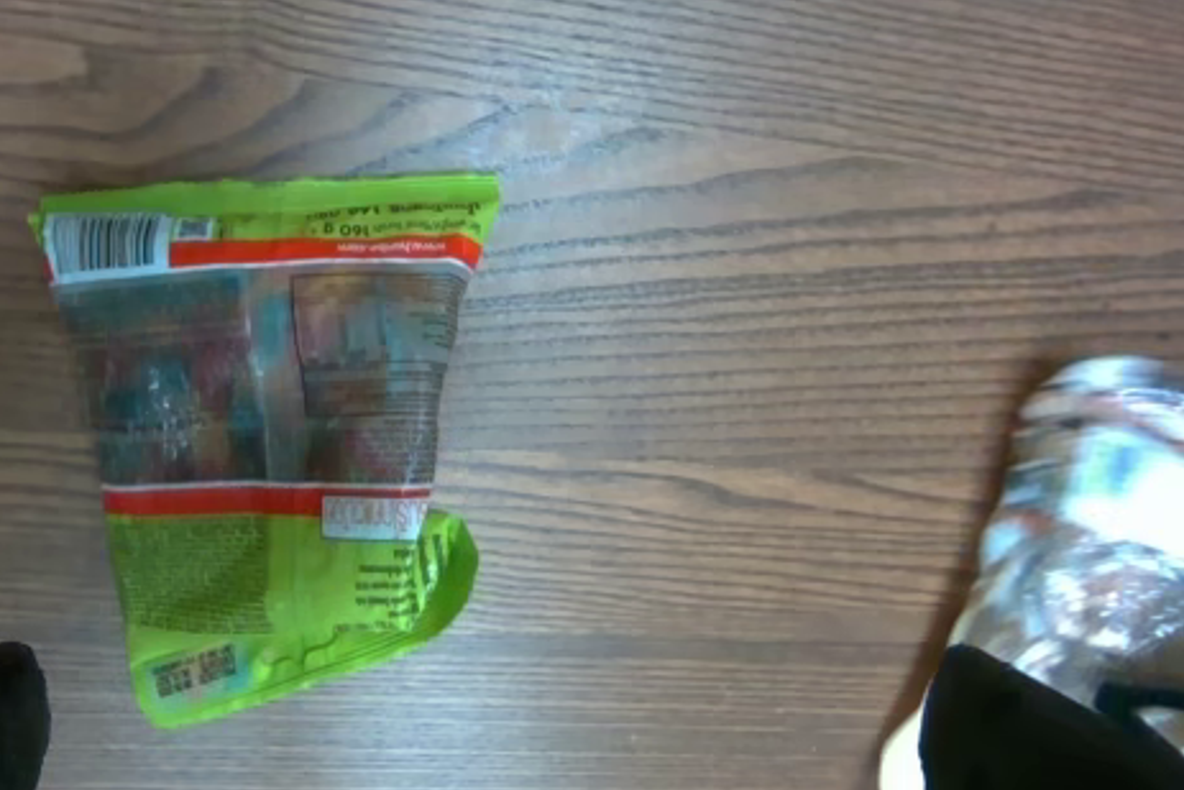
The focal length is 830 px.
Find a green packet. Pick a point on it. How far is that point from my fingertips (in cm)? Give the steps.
Where the fingertips would meet: at (462, 692), depth ≈ 9.5 cm
Green packet: at (259, 295), depth ≈ 24.5 cm
Ahead = object depth − fingertip depth = 24.5 − 9.5 = 15.0 cm
Right of the fingertips ≈ -6.1 cm
Down from the fingertips ≈ -6.4 cm
Straight-line distance = √(ahead² + right² + down²) = √(15.0² + (-6.1)² + (-6.4)²) = 17.4 cm
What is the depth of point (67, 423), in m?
0.278
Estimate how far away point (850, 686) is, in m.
0.353
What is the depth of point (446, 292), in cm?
25.0
